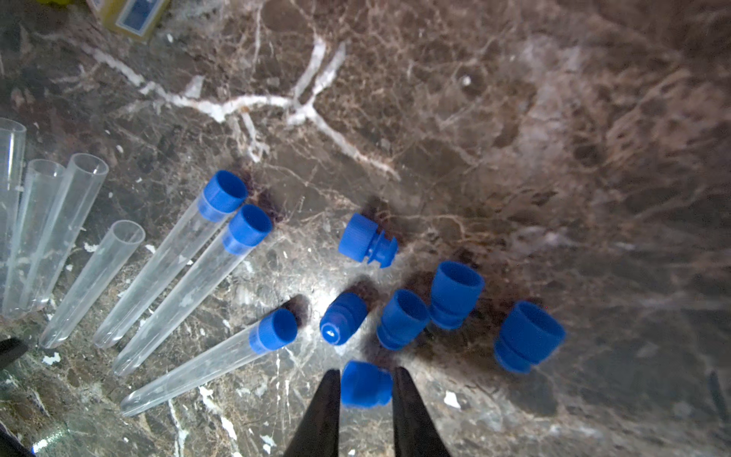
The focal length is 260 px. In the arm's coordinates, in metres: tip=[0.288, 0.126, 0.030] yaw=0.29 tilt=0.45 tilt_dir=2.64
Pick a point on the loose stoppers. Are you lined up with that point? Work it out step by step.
Loose stoppers: at (401, 318)
Spot straight below the gripper: (372, 363)
Gap right in the image ≈ 0.012 m
Gap up in the image ≈ 0.023 m
Image right, in the arm's axes = (cos(yaw), sin(yaw)) = (cos(0.29), sin(0.29)) = (0.958, 0.286)
Image up, in the arm's axes = (-sin(yaw), cos(yaw)) = (-0.286, 0.958)
Move = gap right × image right + gap up × image up = 0.012 × (0.958, 0.286) + 0.023 × (-0.286, 0.958) = (0.005, 0.025) m
Goal = tip + move = (0.288, 0.126) + (0.005, 0.025) = (0.293, 0.151) m
Length of the move = √(0.005² + 0.025²) = 0.025 m
Lined up (within 0.02 m)? 0.025 ≥ 0.02, so no
